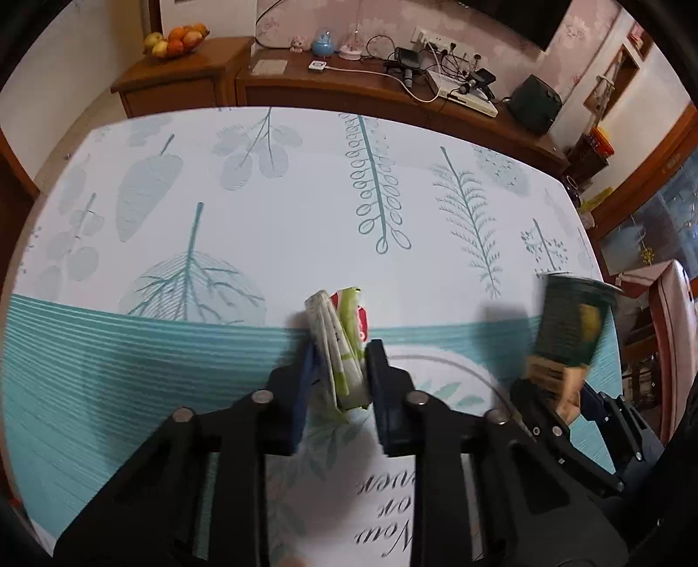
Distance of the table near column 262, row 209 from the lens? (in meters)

0.164 m

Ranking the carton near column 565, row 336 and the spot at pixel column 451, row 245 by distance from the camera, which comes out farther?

the spot at pixel column 451, row 245

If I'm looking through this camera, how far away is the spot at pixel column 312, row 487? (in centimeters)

10.0 cm

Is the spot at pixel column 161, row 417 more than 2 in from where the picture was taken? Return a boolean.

true

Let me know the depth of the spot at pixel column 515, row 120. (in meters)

1.133 m

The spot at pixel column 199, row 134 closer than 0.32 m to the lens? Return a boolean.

true

